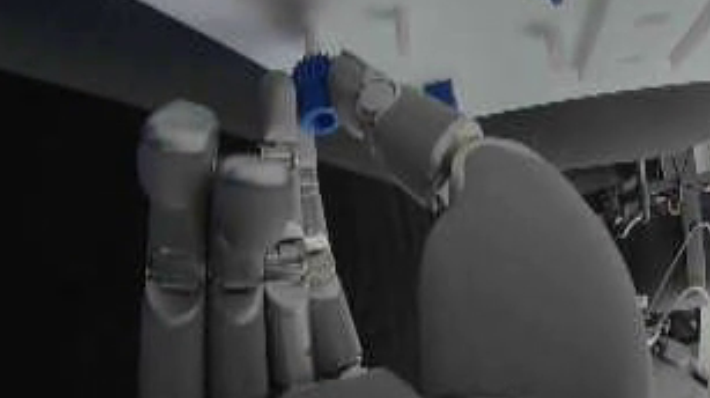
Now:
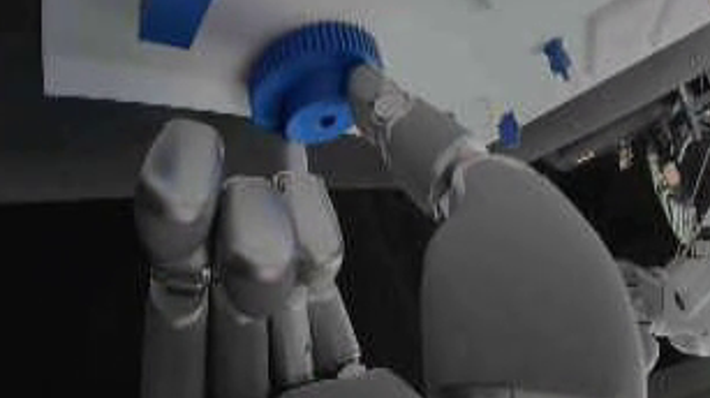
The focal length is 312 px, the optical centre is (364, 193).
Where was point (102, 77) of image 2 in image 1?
moved
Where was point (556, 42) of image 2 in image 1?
out of view
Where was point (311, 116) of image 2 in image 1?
moved
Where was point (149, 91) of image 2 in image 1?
moved
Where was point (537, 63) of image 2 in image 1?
out of view
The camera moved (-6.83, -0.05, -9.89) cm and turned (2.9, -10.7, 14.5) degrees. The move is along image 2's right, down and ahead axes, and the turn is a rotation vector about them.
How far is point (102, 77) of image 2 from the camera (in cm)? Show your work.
In image 1: it moved, so can't triangulate
Estimated depth ~ 8.6 cm
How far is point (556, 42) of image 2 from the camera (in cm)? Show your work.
In image 1: out of view, so can't triangulate
Estimated depth ~ 16.5 cm
